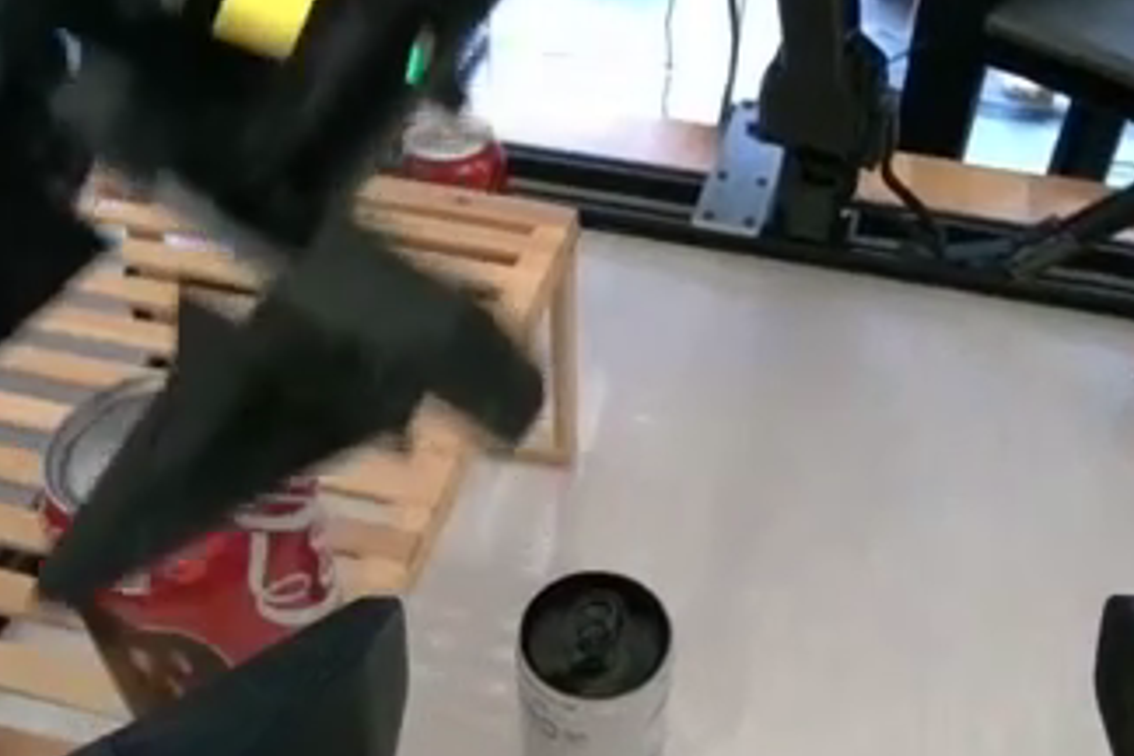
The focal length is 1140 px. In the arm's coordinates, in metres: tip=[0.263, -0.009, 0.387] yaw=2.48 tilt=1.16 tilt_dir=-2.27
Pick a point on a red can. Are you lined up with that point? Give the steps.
Red can: at (211, 582)
Going straight down, the gripper lands: below the image
Offset right in the image ~ -0.109 m
Offset up in the image ~ 0.117 m
Image right, in the arm's axes = (cos(yaw), sin(yaw)) = (cos(2.48), sin(2.48)) = (-0.789, 0.614)
Image up, in the arm's axes = (-sin(yaw), cos(yaw)) = (-0.614, -0.789)
Move = offset right * image right + offset up * image up = -0.109 * (-0.789, 0.614) + 0.117 * (-0.614, -0.789) = (0.014, -0.159) m
Target = tip + move = (0.263, -0.009) + (0.014, -0.159) = (0.277, -0.168) m
Length of the move = sqrt(0.014**2 + (-0.159)**2) = 0.160 m
Lined up (within 0.02 m)? 0.160 >= 0.02, so no
